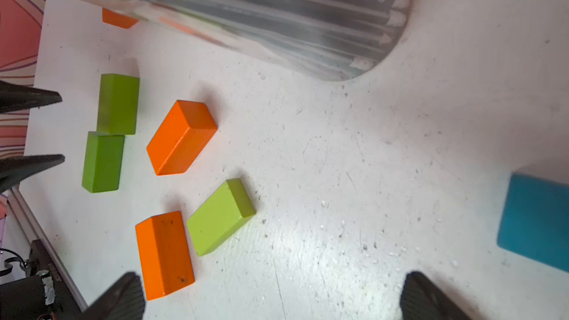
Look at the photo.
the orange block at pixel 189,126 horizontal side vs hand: left
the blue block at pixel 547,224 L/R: right
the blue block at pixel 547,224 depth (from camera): 12 cm
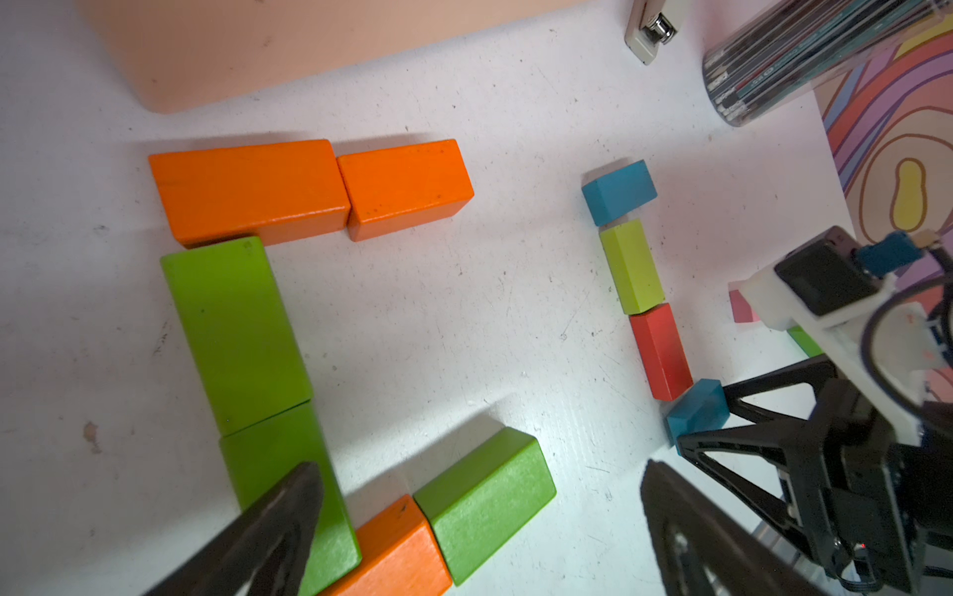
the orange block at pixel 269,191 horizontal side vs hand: left
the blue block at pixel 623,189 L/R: right
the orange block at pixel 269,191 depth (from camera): 12 cm
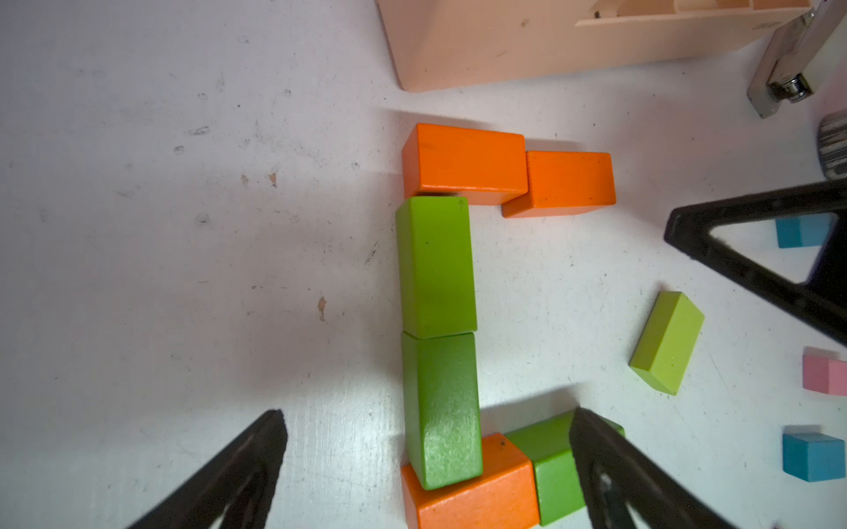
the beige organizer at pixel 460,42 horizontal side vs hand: right
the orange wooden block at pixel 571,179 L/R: right
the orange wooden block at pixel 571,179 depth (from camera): 16 cm
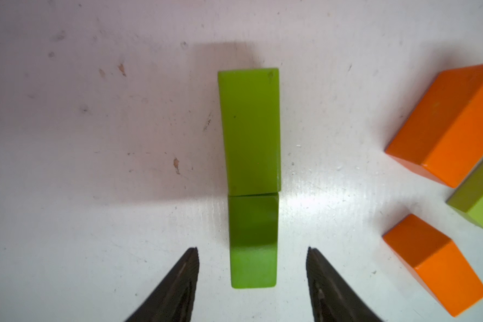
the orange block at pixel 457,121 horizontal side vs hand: right
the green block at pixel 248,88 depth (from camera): 9 cm
